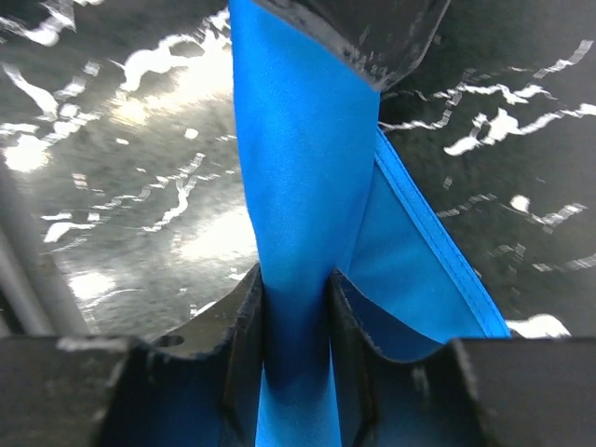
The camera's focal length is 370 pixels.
Give the lateral move that would center the gripper on the blue cloth @ (x=328, y=209). (in inches)
0.4in right

